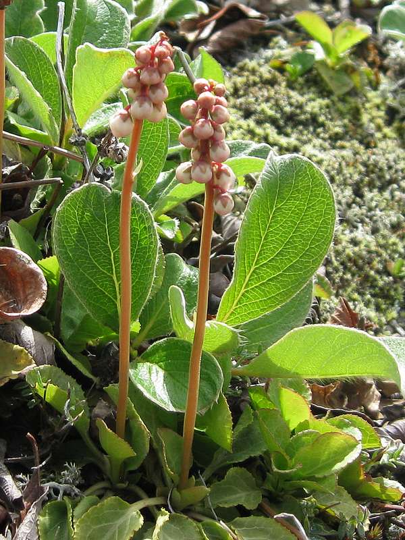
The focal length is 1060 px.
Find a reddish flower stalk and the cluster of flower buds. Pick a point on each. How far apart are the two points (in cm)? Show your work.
Reddish flower stalk: at (213, 200), depth ≈ 25.9 cm
Cluster of flower buds: at (208, 142), depth ≈ 25.2 cm
Difference in the image plane ≈ 1.3 cm
Depth difference = 25.9 - 25.2 = 0.7 cm
Distance = √(difference in the image plane² + depth difference²) = √(1.3² + 0.7²) = 1.5 cm
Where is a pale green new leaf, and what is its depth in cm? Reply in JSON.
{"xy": [279, 238], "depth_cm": 32.5}
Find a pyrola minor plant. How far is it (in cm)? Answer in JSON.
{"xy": [123, 127], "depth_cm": 25.3}
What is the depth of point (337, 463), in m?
0.31
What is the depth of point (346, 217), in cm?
46.2
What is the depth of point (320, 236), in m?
0.32
